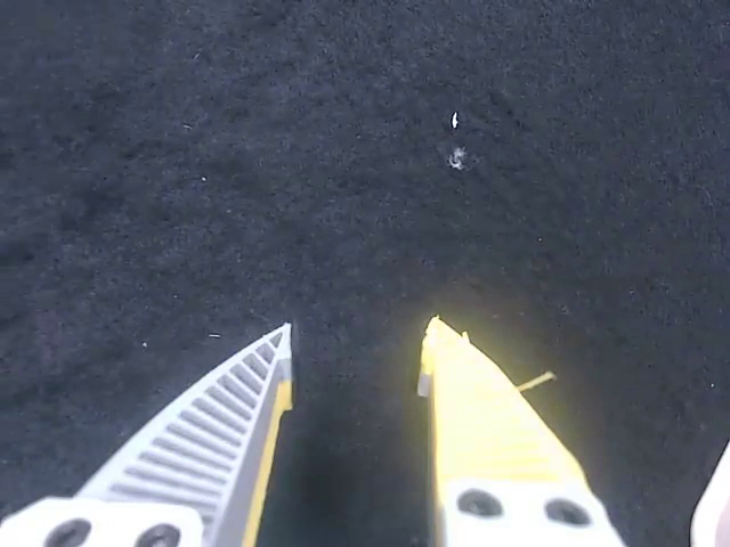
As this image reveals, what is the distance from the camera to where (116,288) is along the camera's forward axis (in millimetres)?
153

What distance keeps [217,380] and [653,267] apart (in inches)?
7.84

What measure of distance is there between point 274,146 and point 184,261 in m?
0.051

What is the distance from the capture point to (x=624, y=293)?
0.715 feet

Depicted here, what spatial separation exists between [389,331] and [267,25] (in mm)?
118

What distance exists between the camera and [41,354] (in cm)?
14.2

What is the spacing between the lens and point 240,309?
6.43 inches

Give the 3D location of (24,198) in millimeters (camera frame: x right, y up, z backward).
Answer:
(-93, 19, -148)

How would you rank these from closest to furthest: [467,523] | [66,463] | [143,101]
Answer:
[467,523]
[66,463]
[143,101]

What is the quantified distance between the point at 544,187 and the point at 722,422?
125 mm

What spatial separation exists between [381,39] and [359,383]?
133 mm

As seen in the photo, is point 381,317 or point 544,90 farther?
point 544,90

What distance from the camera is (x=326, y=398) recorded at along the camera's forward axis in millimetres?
166

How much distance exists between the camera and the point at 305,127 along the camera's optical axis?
18.5 cm

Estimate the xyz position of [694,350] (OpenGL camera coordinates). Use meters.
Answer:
(0.147, -0.036, -0.223)

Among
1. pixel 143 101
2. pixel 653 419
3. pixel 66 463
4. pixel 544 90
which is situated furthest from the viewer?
pixel 544 90

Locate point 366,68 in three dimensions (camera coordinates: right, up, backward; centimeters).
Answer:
(0.6, 7.6, -20.0)

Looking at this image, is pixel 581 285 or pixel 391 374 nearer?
pixel 391 374

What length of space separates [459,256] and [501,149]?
5.3 centimetres

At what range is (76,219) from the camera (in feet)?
0.500

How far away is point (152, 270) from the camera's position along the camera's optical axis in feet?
0.515

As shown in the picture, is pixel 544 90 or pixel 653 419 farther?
pixel 544 90

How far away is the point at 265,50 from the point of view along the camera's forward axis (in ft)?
0.610
